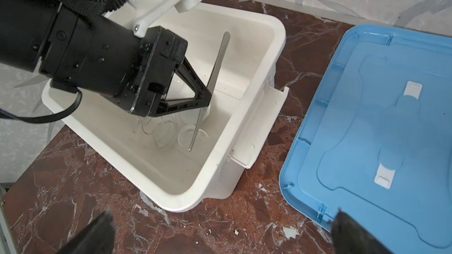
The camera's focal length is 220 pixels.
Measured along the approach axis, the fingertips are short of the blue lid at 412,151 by 17.7cm.
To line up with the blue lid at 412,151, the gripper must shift right.
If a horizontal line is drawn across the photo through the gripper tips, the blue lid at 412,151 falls above it.
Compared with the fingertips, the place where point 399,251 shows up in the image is lower.
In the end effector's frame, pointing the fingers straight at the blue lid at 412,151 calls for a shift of 27.1cm to the right and 11.6cm down.
